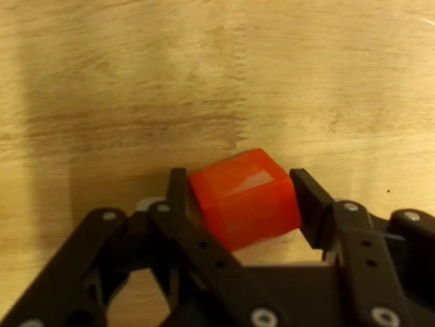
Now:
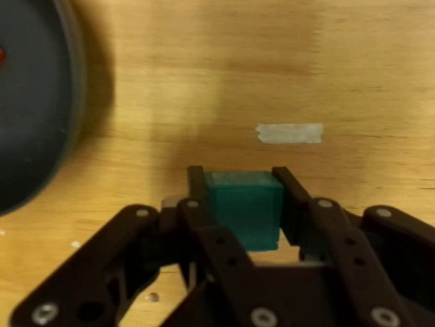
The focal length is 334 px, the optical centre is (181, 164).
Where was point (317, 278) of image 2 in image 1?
on the gripper
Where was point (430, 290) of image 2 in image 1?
on the gripper
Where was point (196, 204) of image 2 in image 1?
on the gripper
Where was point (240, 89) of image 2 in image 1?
hidden
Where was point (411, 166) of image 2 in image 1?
hidden
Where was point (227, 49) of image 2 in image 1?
hidden
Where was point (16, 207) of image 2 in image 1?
out of view
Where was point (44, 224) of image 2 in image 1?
out of view
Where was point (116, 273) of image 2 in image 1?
on the gripper
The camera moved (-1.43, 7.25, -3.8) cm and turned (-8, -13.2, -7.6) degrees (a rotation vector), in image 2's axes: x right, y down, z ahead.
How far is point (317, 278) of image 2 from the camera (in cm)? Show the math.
Same point in image 1: it moves with the camera, so can't triangulate
Depth ≈ 9.2 cm
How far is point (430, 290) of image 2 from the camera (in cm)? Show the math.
Same point in image 1: it moves with the camera, so can't triangulate
Depth ≈ 10.2 cm
